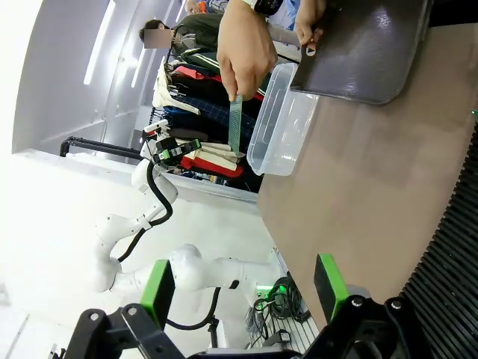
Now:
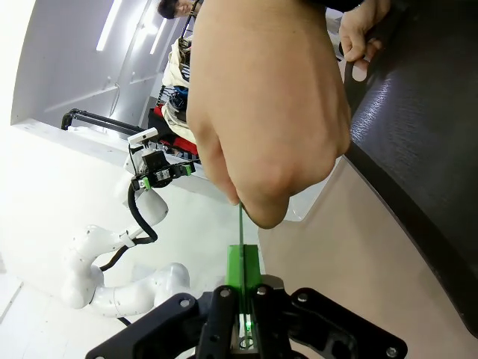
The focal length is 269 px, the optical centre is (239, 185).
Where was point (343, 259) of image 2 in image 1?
[325, 181]
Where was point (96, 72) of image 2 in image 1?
[85, 105]
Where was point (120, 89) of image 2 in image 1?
[107, 122]
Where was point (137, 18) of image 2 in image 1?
[117, 52]
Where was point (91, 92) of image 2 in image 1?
[81, 125]
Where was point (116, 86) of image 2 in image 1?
[103, 119]
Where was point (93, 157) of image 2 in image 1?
[94, 177]
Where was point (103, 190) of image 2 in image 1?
[105, 208]
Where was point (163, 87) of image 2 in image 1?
[153, 109]
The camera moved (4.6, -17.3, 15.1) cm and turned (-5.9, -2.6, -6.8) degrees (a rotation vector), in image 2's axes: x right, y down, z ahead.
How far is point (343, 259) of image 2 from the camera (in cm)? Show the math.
In image 1: (325, 181)
Lens distortion: too large to triangulate
Depth by eye ≈ 42.9 cm
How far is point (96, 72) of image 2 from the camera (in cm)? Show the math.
In image 1: (85, 105)
Lens distortion: too large to triangulate
Depth by eye ≈ 278.0 cm
